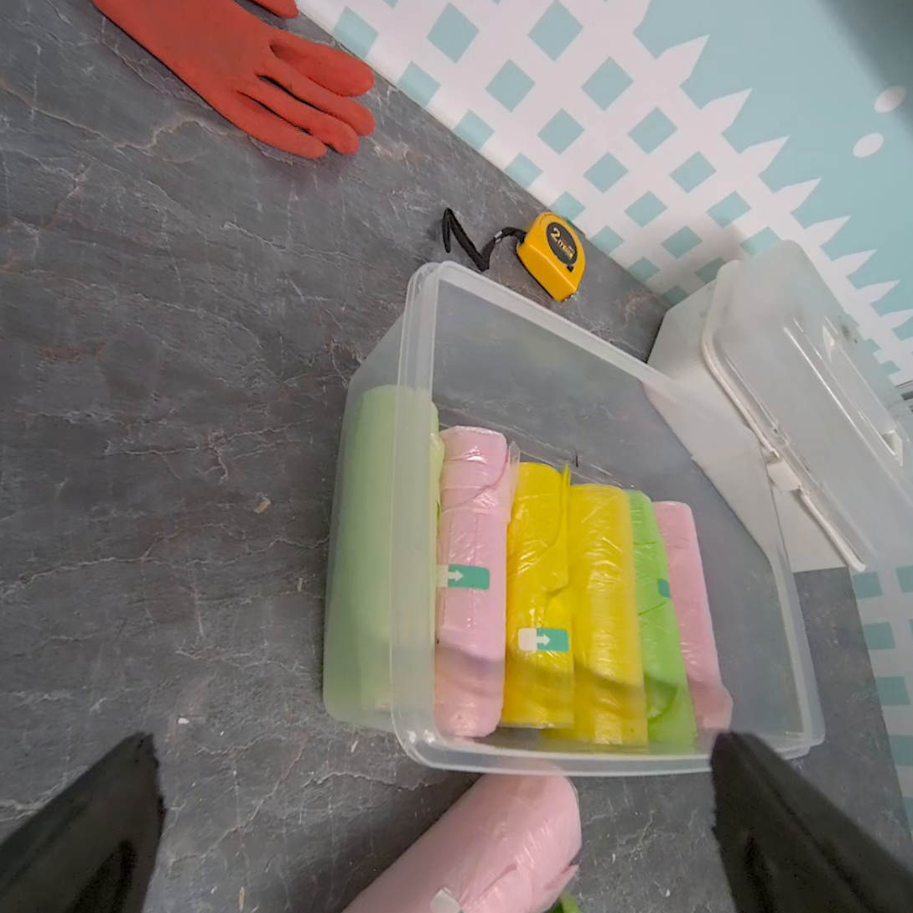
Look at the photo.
- In image terms, which way, right or left, should the gripper shift to go from the light green roll seen at (670, 712) over to the pink roll seen at (485, 865)?
- left
- If a person has spotted the light green roll seen at (670, 712), is looking leftward in the picture the right advice for finding the pink roll seen at (485, 865)?
- yes
